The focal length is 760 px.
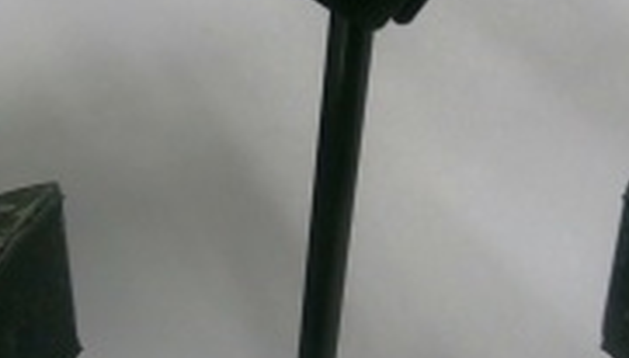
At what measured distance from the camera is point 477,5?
256 millimetres

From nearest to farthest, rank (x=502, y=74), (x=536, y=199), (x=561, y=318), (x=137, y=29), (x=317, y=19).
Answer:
(x=561, y=318) < (x=536, y=199) < (x=502, y=74) < (x=317, y=19) < (x=137, y=29)

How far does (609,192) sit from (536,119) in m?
0.033

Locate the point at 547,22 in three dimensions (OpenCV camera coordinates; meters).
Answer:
(0.071, -0.047, 0.239)

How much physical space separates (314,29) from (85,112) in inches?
3.80

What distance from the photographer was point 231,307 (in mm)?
210

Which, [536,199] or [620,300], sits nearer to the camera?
[620,300]

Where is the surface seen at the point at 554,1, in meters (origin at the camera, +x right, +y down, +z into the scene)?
(0.074, -0.055, 0.244)

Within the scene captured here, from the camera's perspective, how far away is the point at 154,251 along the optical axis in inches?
9.28

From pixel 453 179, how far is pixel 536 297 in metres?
0.045

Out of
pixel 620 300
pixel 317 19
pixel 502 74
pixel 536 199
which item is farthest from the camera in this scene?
pixel 317 19

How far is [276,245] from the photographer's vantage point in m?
0.219

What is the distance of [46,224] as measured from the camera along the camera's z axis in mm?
91

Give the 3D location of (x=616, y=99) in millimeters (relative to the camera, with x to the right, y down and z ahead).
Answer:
(82, -21, 211)

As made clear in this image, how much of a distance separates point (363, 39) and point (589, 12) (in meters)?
0.169

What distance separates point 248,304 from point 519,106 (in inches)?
3.77

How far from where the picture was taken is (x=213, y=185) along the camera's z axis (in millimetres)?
245

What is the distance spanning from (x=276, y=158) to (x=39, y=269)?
0.158 metres

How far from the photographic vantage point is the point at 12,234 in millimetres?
83

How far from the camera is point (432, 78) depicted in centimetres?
24.1

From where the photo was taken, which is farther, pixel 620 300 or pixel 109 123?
pixel 109 123

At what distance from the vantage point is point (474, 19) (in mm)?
252

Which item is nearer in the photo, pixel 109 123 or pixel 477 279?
pixel 477 279
